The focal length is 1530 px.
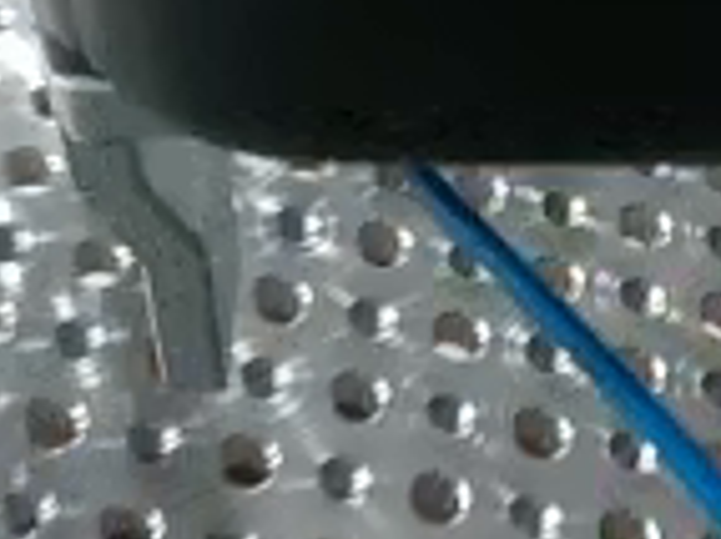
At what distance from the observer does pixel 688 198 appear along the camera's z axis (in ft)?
0.846

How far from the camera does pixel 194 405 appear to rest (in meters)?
0.225

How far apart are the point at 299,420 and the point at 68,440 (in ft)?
0.110

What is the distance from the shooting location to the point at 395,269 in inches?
9.55

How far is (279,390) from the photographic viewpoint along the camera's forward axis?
22.9 centimetres

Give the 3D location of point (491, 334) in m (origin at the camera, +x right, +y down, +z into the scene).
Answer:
(0.021, 0.010, 0.239)

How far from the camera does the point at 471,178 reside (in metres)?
0.254

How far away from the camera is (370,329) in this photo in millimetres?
237

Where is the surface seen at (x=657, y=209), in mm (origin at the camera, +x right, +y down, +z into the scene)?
(50, -10, 256)

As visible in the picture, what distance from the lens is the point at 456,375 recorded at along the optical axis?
0.234 metres

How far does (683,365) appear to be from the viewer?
0.787 feet

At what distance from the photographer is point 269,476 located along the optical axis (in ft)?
0.732

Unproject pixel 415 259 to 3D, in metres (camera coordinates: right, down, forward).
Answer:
(0.009, -0.002, 0.244)
